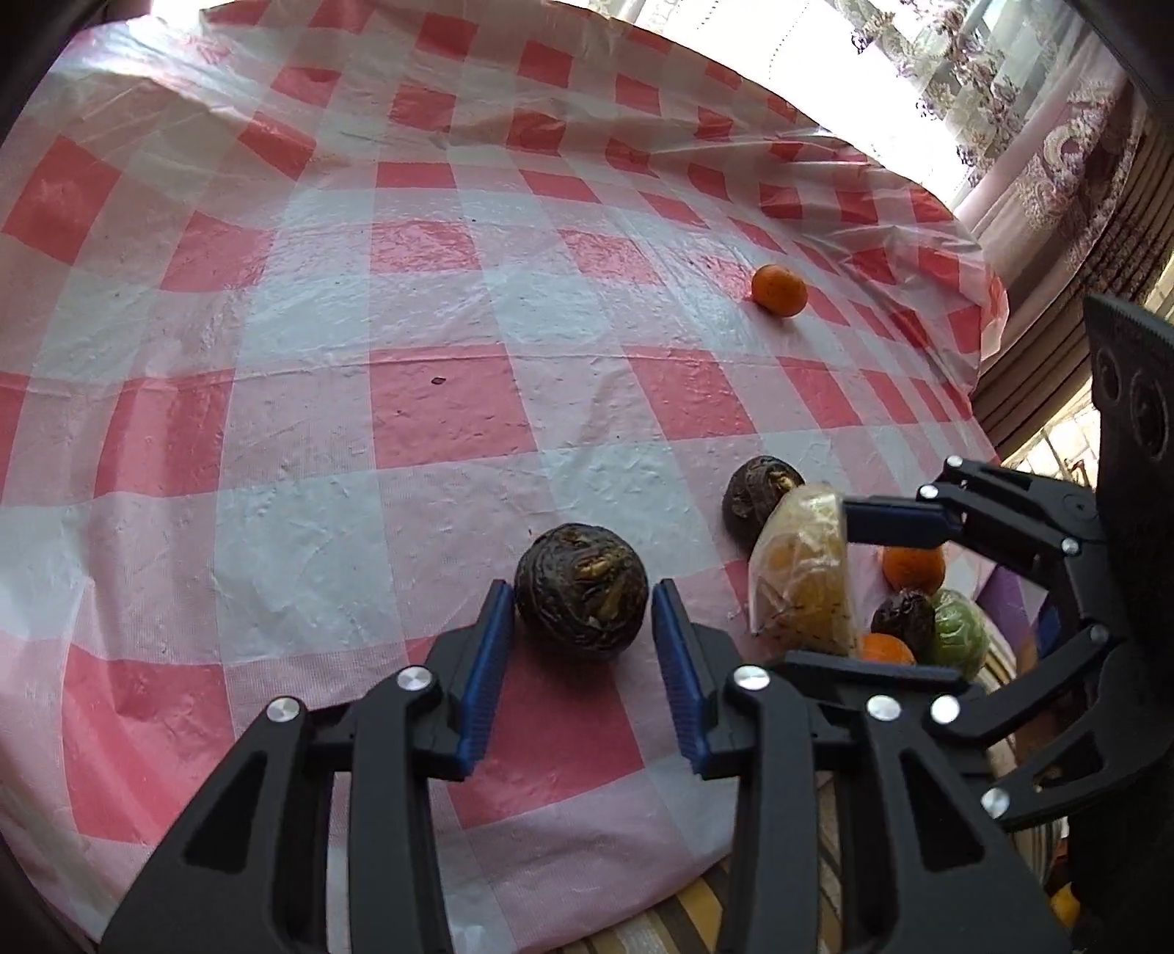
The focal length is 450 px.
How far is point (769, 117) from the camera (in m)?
0.44
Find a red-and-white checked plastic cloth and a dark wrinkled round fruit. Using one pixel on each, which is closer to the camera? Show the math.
Red-and-white checked plastic cloth: pixel (365, 296), depth ≈ 17.4 cm
Dark wrinkled round fruit: pixel (580, 584), depth ≈ 11.5 cm
Comparison: 11.5 < 17.4
Closer to the camera: dark wrinkled round fruit
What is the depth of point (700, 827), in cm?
10.4
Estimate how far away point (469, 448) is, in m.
0.15
